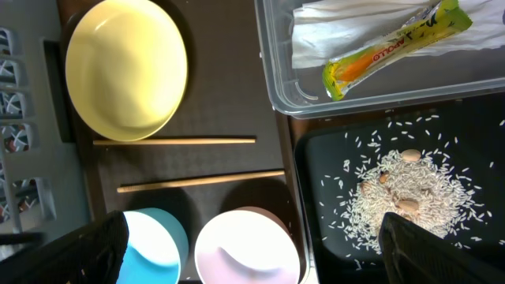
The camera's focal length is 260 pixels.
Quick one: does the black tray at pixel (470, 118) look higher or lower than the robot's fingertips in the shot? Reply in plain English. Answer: In the shot, the black tray at pixel (470, 118) appears higher than the robot's fingertips.
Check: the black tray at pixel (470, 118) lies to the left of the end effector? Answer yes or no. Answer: no
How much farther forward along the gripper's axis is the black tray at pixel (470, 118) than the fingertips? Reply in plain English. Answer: Along the tool axis, the black tray at pixel (470, 118) sits beyond the tool tip by 17.6 centimeters.
